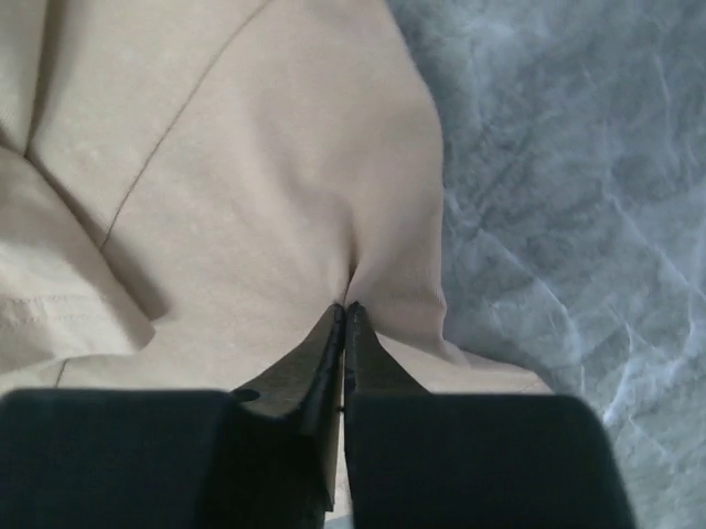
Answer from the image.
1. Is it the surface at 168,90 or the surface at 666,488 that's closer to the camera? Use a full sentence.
For the surface at 168,90 versus the surface at 666,488, closer to the camera is the surface at 168,90.
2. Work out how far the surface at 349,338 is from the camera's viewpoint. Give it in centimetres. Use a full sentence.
The camera sees the surface at 349,338 at a depth of 11.0 centimeters.
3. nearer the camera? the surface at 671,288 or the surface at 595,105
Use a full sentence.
Of the surface at 595,105 and the surface at 671,288, the one nearer the lens is the surface at 595,105.
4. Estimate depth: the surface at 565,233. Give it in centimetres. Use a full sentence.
The z-distance from the camera to the surface at 565,233 is 13.7 centimeters.
